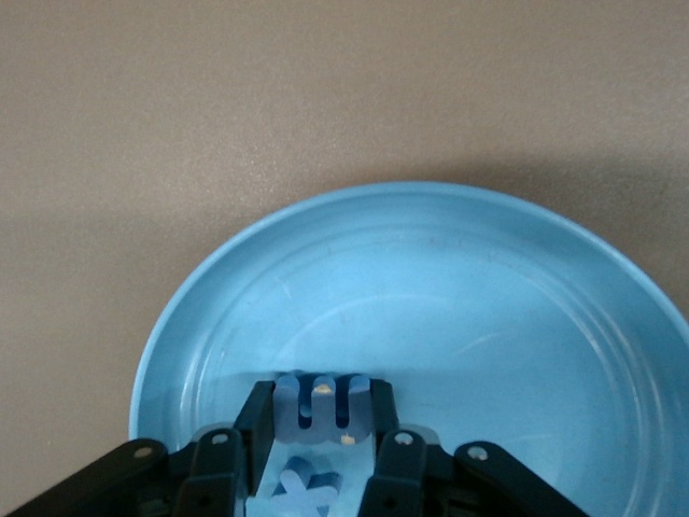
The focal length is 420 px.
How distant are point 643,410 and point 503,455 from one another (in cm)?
7.0

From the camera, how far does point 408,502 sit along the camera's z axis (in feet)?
0.279

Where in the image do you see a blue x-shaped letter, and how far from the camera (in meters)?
(303, 488), 0.163 meters

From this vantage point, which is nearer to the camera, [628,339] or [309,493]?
[628,339]

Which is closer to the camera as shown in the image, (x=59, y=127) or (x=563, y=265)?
(x=563, y=265)

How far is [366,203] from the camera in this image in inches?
5.16

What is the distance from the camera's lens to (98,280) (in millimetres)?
173

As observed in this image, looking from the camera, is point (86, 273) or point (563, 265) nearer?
point (563, 265)

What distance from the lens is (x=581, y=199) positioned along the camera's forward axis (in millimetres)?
144

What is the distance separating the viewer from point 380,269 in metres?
0.151

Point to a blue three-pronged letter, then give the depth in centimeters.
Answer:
[324, 404], 14.6 centimeters

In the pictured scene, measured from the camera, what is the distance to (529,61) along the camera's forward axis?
0.139m

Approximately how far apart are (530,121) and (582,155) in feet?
0.071

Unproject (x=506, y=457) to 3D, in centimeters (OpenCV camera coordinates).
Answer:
(4.1, 5.0, 10.8)

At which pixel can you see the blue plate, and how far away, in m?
(484,312), 0.150 m

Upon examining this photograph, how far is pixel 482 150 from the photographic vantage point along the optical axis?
0.146 metres

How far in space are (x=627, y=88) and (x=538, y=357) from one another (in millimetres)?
95

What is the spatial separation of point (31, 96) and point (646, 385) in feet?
0.819

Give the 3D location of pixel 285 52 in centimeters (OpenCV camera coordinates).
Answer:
(-2.2, -7.5, 14.8)

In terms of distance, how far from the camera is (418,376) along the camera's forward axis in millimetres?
157
